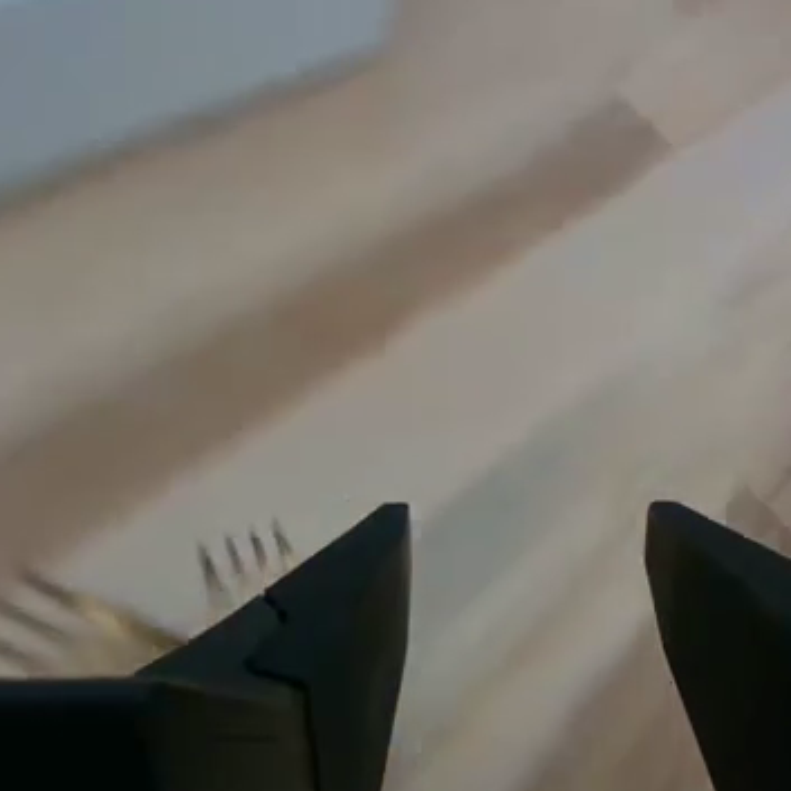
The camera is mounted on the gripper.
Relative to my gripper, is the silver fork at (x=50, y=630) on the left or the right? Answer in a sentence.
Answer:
Relative to the end effector, the silver fork at (x=50, y=630) falls on the left.
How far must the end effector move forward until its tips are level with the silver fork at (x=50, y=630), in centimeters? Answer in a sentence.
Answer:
Only counting the approach direction, the silver fork at (x=50, y=630) is forward of the fingertip plane by 3.0 cm.
